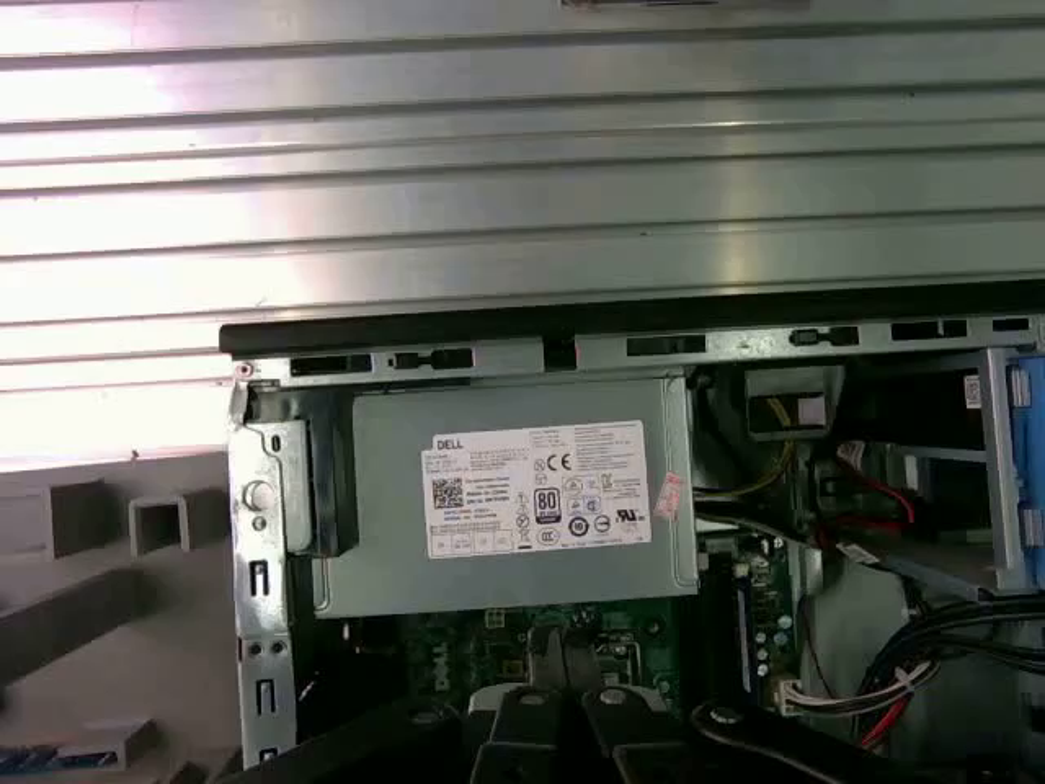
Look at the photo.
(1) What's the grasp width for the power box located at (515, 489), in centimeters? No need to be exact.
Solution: 8 cm
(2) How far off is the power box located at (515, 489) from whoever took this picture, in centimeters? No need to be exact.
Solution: 22 cm
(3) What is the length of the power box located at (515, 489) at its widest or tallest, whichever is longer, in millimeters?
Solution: 114 mm
